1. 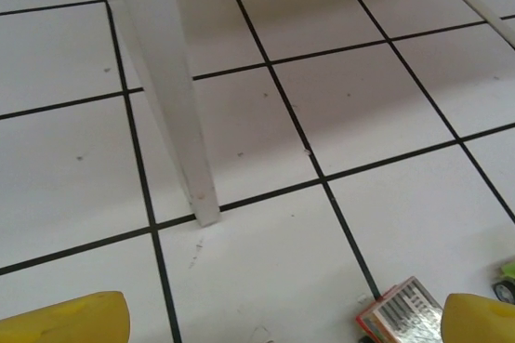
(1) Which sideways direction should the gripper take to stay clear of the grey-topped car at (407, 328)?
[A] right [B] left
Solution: B
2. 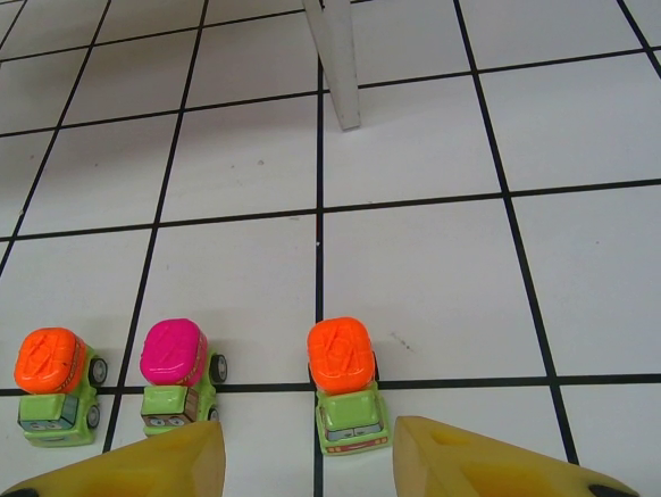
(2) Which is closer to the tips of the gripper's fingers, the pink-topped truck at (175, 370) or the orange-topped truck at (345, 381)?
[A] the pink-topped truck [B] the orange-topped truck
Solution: B
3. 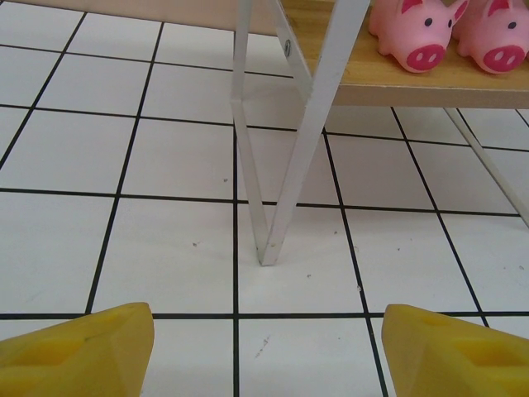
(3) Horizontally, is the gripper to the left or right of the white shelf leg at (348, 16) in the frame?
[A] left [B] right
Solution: A
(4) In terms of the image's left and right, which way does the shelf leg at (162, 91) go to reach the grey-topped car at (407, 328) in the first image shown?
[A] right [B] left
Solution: A
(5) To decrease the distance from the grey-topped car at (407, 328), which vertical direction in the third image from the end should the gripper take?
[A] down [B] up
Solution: A
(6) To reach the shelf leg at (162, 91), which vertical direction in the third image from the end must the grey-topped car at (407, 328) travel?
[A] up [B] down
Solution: A
